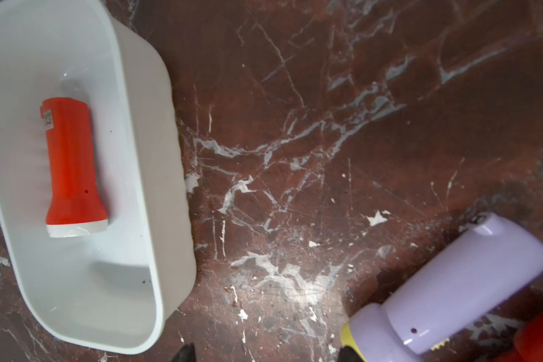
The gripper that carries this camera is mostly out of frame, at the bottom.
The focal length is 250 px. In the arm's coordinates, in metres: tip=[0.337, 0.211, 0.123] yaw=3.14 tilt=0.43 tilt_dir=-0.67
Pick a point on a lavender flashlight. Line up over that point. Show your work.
Lavender flashlight: at (456, 290)
Going straight down, the gripper lands at: (314, 252)
Offset right in the image: about 0.087 m
Offset up in the image: about 0.000 m
Image right, in the arm's axes = (cos(yaw), sin(yaw)) = (cos(3.14), sin(3.14)) = (-1.000, 0.002)
Image up, in the arm's axes = (-sin(yaw), cos(yaw)) = (-0.002, -1.000)
Move = offset right * image right + offset up * image up = 0.087 * (-1.000, 0.002) + 0.000 * (-0.002, -1.000) = (-0.087, 0.000) m
New position = tip + move = (0.337, 0.211) + (-0.087, 0.000) = (0.250, 0.211) m
Distance to move = sqrt((-0.087)^2 + 0.000^2) = 0.087 m
Lined up before moving (within 0.02 m)? 0.087 >= 0.02, so no
